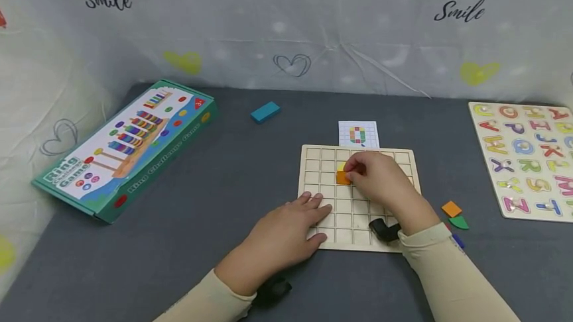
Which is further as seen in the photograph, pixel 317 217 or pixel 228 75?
pixel 228 75

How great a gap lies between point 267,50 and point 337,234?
41.9 cm

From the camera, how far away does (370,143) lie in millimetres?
627

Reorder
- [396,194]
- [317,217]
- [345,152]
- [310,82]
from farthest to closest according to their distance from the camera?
[310,82] → [345,152] → [317,217] → [396,194]

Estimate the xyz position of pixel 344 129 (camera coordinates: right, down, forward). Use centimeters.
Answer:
(12.2, -7.4, 64.8)

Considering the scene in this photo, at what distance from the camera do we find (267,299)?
0.475 m

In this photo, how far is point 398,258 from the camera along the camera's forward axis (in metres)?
0.510

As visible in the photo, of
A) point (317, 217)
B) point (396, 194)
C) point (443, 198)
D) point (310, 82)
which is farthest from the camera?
point (310, 82)

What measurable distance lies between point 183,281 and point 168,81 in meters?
0.436

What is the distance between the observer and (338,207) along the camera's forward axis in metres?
0.556

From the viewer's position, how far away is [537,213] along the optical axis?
52.0 cm

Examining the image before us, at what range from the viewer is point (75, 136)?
63.3 cm

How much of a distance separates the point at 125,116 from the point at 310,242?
44.5 cm

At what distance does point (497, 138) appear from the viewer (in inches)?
23.87

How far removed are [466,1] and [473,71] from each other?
0.182 m

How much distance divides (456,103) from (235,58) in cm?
50.6

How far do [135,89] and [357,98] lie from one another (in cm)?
52.7

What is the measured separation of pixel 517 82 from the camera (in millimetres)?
629

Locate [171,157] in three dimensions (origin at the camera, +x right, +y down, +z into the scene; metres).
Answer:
(-0.222, -0.009, 0.633)

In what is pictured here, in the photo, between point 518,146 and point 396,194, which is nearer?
point 396,194

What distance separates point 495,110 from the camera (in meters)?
0.643

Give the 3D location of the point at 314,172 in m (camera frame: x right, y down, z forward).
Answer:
(0.054, 0.025, 0.598)

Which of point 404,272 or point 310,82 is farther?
point 310,82
